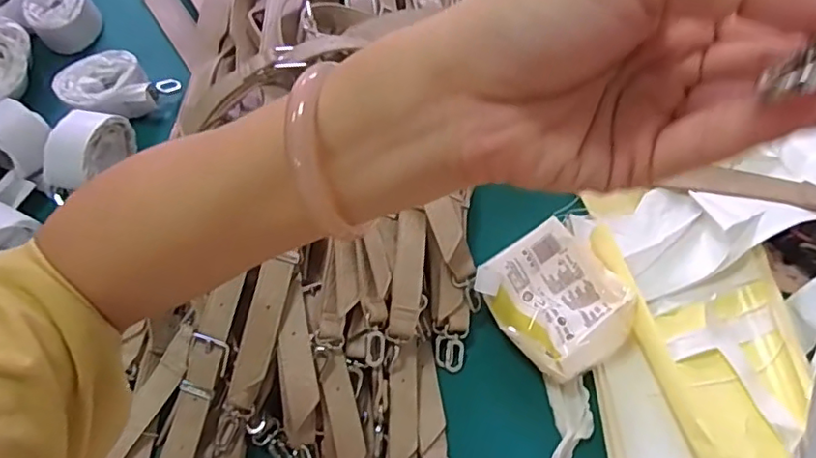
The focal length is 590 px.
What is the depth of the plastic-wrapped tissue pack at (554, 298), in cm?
53.5
